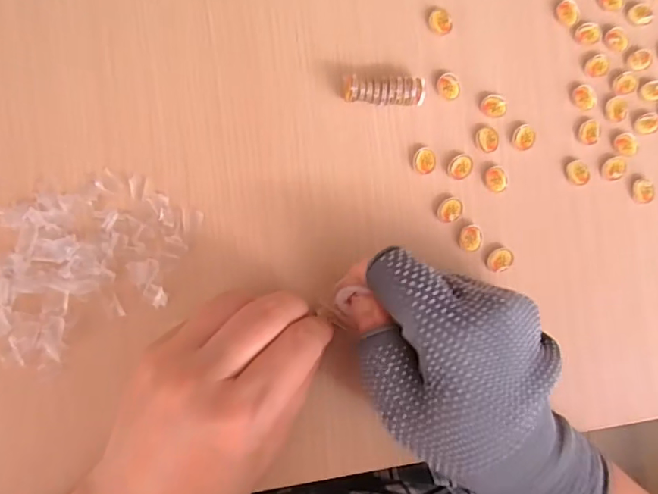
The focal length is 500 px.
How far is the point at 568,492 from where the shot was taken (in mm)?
215

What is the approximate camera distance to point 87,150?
0.815ft

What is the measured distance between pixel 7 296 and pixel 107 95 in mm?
108

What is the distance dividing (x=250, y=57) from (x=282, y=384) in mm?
166

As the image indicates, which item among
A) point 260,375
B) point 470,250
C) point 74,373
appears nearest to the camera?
point 260,375

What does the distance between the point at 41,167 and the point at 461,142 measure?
0.216 meters

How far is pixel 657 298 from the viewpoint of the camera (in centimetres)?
28.6

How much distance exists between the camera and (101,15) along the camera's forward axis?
25.2 cm

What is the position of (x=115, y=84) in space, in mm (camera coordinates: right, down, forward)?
(-107, -82, 252)

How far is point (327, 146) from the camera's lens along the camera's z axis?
264 millimetres

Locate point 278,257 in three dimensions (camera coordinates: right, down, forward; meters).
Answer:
(-0.026, 0.005, 0.259)

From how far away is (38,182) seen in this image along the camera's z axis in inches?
9.54

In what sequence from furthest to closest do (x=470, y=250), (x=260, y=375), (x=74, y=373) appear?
(x=470, y=250) → (x=74, y=373) → (x=260, y=375)

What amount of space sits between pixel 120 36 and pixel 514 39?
0.692ft

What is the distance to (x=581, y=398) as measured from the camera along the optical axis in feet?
0.907

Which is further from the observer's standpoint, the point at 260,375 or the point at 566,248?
the point at 566,248

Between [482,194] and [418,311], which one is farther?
[482,194]

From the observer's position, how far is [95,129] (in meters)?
0.249

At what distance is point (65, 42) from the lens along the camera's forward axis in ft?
0.817

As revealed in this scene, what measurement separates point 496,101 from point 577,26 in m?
0.067

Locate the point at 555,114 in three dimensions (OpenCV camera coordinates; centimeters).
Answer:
(12.7, -7.5, 28.0)

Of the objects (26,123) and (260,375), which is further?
(26,123)

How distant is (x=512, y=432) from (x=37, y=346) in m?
0.220
